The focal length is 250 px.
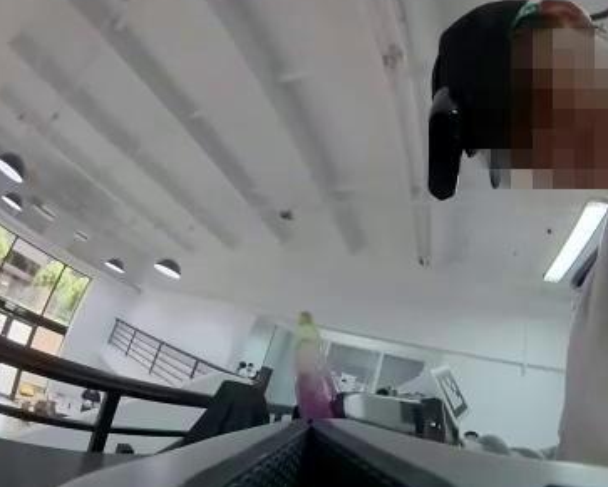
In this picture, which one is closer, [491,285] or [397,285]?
[491,285]

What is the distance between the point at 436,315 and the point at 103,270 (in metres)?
8.327

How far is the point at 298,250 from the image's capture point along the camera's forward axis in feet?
17.169

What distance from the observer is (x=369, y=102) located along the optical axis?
2.313 metres

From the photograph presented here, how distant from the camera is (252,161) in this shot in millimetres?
3633

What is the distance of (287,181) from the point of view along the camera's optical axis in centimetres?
372.5

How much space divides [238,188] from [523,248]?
409.1cm

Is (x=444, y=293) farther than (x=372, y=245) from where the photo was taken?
No

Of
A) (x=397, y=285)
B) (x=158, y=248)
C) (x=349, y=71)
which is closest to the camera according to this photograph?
(x=349, y=71)

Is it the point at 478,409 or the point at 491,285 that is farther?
the point at 491,285

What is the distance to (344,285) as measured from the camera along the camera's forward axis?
437.2cm

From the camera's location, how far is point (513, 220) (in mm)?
2407

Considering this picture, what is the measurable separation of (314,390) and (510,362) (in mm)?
3693

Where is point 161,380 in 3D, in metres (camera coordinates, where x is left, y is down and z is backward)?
(3.369, 3.053, -4.868)

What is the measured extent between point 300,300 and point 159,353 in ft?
12.708

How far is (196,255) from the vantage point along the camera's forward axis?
6685 millimetres

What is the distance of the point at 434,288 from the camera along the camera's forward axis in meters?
3.521

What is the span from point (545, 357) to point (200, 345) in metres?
6.198

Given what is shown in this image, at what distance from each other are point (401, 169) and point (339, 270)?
239.3 centimetres

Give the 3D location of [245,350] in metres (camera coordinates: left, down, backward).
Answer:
(1.282, 2.265, -5.016)

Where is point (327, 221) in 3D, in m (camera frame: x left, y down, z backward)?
(-0.375, -0.357, -4.118)

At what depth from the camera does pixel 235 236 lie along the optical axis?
561.5 cm

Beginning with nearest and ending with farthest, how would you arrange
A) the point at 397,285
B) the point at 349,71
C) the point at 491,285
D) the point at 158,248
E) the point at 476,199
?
the point at 349,71
the point at 476,199
the point at 491,285
the point at 397,285
the point at 158,248
